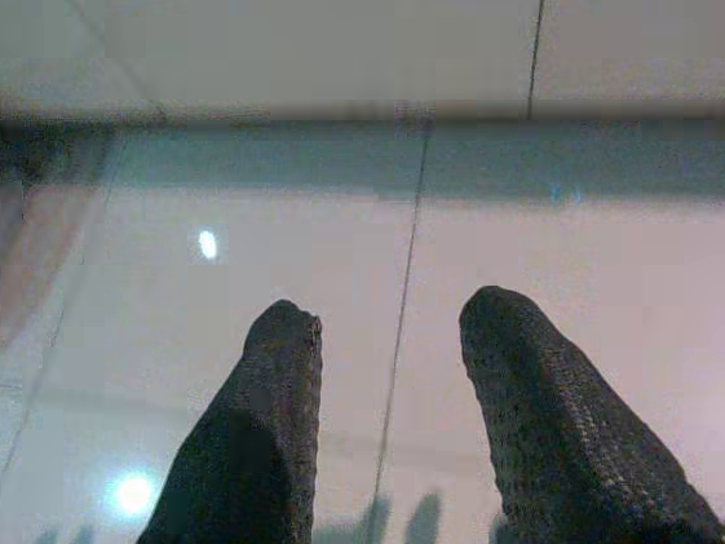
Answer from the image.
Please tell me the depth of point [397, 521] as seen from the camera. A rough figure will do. The depth is 64 cm.
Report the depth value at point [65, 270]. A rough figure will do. Somewhere near 88 cm.
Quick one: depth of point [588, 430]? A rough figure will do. About 6 cm from the camera.
